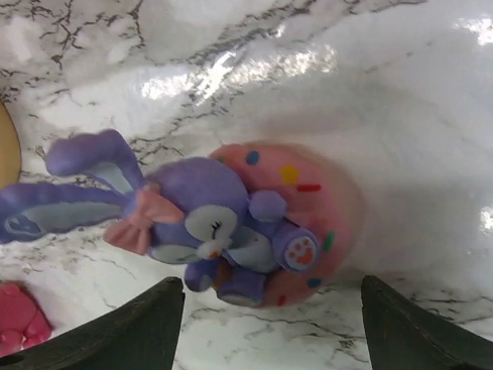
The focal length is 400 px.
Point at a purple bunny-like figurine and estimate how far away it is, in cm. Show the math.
Position in the image: (191, 214)
Endpoints: (40, 183), (318, 253)
Size in the image = √((318 − 40)² + (253 − 183)²) = 287 px
Physical size ≈ 8.0 cm
Depth = focal length × physical size ÷ size in the image = 400 × 8.0 ÷ 287 = 11.1 cm
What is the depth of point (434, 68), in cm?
11.9
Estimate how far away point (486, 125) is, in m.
0.12
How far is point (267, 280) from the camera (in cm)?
14.4
